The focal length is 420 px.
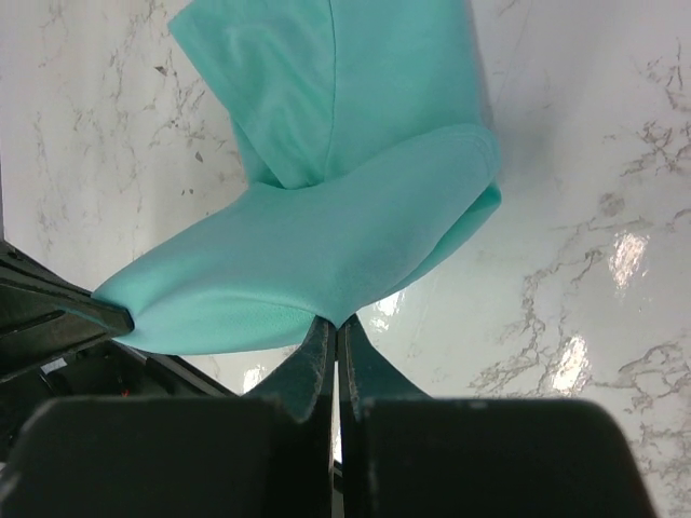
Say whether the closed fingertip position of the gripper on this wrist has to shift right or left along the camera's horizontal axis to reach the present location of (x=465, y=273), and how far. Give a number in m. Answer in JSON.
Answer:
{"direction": "right", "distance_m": 0.086}

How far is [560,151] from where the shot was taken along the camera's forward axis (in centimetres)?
24.7

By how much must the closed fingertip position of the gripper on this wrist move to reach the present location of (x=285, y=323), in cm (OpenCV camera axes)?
(-2.1, 0.5, 2.0)

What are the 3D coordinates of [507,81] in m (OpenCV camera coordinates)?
(0.099, -0.107, 0.252)

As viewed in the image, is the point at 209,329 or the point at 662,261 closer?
the point at 209,329

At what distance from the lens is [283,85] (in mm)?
307

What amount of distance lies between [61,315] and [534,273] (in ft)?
0.938

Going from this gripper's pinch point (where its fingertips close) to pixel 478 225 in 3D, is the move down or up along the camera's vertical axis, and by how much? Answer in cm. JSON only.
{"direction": "up", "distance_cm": 4.3}

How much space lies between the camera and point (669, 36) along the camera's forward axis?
21.3cm

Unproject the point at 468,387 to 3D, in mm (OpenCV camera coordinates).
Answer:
(90, 93, 305)

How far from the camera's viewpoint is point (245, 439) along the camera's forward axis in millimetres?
32

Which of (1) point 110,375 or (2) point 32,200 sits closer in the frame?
(1) point 110,375

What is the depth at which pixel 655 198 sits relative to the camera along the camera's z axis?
0.752 ft

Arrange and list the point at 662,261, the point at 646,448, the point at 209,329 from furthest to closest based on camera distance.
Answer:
the point at 646,448 > the point at 662,261 > the point at 209,329

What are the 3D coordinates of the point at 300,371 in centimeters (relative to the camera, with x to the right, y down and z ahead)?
(-0.9, 2.4, 9.0)

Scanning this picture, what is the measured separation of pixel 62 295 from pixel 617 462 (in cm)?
27.4

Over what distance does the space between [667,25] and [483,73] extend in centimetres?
9.1

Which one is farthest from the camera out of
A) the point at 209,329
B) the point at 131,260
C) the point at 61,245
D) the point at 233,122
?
the point at 61,245

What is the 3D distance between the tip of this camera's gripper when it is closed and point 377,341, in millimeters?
192

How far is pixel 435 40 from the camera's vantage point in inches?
10.00

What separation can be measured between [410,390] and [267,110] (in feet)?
0.918

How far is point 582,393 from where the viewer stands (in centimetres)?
26.8

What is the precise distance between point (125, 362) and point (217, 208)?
0.778 feet

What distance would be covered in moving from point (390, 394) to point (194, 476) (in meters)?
0.051

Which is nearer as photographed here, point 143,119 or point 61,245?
point 143,119

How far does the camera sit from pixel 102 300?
0.808ft

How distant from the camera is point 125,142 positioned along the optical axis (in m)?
0.426
